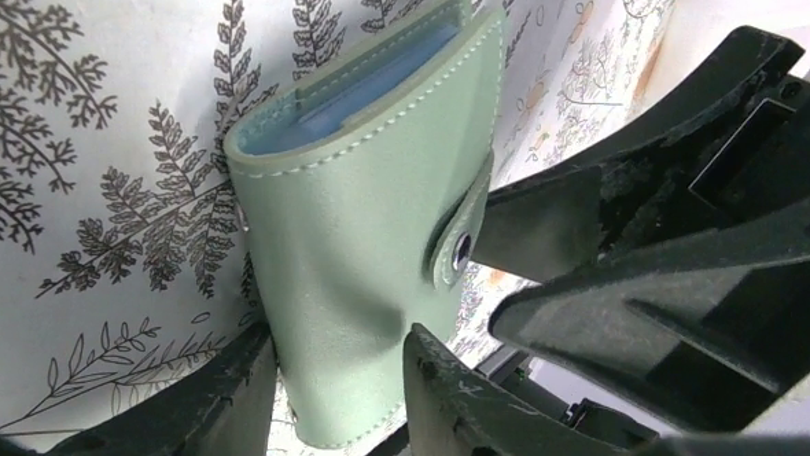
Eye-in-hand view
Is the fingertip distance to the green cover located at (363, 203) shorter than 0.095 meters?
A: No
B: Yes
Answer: B
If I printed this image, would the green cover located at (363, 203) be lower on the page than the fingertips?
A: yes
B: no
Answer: B
